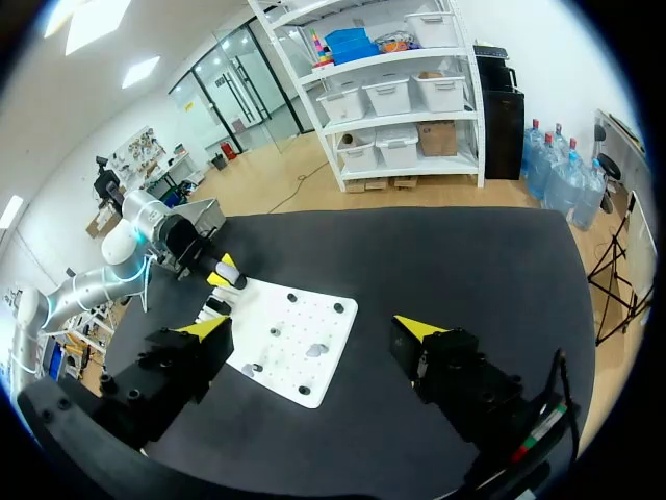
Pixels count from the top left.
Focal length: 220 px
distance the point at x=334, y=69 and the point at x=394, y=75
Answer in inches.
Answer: Estimated: 18.5 inches.
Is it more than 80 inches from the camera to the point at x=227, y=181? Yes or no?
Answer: Yes.
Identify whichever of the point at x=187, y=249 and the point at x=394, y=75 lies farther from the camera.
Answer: I'd go with the point at x=394, y=75.
